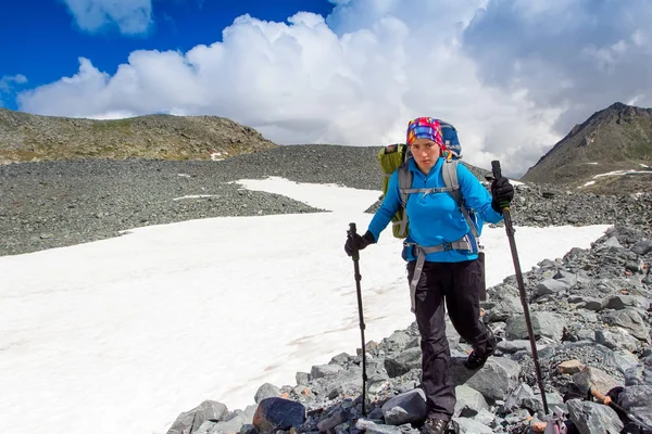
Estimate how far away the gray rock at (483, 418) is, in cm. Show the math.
Edges: (477, 413), (493, 420)
Real span ≈ 16.4 cm
Span in the image = √((493 - 477)² + (420 - 413)²) = 17 px
Focal length ≈ 450 px
Depth = focal length × real span / span in the image = 450 × 16.4 / 17 = 434.1 cm
